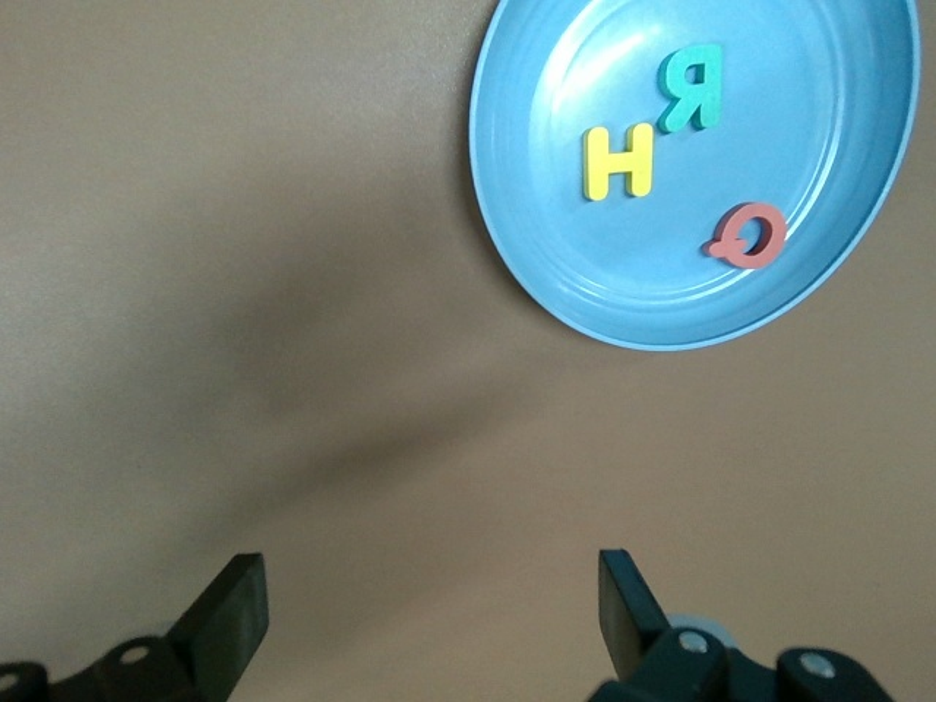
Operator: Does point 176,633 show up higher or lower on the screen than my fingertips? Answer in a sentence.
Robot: Point 176,633 is lower in the 2D image.
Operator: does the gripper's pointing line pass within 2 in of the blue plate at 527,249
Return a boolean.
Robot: False
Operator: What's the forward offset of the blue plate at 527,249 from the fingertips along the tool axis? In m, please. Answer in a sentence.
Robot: Looking down the gripper's axis, the fingertips are behind the blue plate at 527,249 by 0.104 m.
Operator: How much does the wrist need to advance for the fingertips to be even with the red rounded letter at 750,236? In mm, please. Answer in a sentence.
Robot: The gripper's remaining advance to be level with the red rounded letter at 750,236 is 126 mm.
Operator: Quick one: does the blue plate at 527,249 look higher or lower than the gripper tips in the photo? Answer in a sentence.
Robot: In the photo, the blue plate at 527,249 appears higher than the gripper tips.
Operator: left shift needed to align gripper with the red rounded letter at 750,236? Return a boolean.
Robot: False
